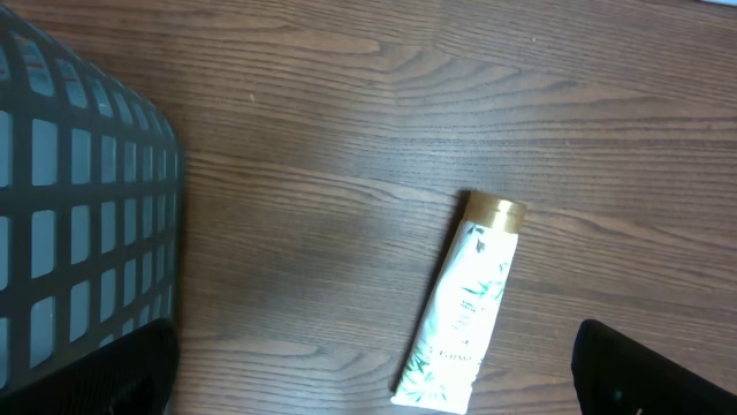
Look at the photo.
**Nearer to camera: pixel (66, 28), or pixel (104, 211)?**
Pixel (104, 211).

